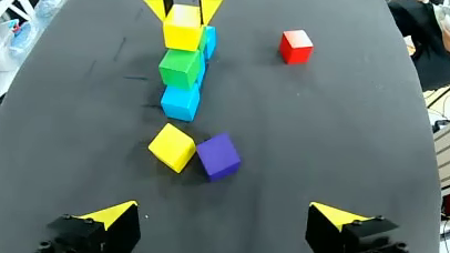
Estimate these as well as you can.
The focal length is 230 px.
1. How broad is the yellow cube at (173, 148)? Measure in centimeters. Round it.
4 cm
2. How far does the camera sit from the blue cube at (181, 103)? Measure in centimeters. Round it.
22 cm
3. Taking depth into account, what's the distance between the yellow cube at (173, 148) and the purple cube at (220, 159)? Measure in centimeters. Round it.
4 cm
